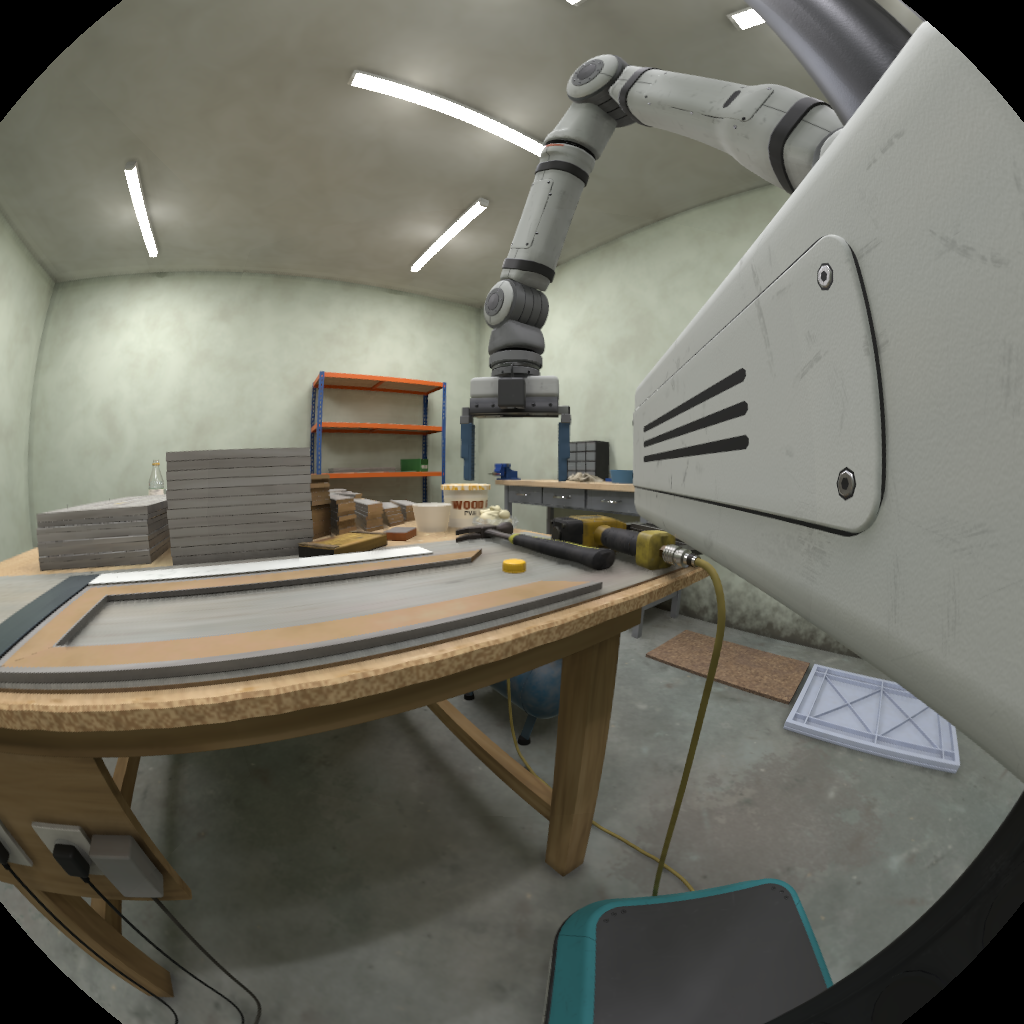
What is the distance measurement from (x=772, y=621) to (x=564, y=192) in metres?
2.36

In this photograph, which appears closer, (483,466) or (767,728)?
(767,728)

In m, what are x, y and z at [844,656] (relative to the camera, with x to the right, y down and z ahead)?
(1.836, 0.798, 1.478)

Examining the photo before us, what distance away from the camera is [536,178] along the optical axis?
1.248 ft

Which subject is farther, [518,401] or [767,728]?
[767,728]

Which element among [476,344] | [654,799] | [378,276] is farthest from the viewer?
[476,344]

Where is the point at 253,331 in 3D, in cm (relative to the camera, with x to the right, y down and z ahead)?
(-234.9, -164.0, 271.0)

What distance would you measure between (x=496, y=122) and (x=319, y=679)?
244.7 centimetres

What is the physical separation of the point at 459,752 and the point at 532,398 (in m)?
1.20

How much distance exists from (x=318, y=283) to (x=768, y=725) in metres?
4.61

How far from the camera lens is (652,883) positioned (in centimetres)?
57.3

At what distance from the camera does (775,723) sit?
111.6 centimetres

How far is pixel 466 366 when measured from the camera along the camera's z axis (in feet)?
13.48

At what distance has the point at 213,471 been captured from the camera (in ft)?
1.58

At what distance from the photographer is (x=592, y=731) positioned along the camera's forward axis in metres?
0.59

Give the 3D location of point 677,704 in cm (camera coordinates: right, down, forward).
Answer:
(69.0, 80.2, 137.8)

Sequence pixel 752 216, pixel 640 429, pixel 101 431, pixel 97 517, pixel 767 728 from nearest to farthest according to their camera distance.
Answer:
1. pixel 640 429
2. pixel 97 517
3. pixel 767 728
4. pixel 752 216
5. pixel 101 431

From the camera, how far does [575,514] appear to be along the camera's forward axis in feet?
10.43

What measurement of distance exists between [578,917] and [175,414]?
12.834 ft

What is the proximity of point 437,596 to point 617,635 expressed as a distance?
340 millimetres

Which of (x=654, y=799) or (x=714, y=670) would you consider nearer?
(x=714, y=670)

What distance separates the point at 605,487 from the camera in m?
2.15

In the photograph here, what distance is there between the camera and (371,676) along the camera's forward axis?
0.775 feet
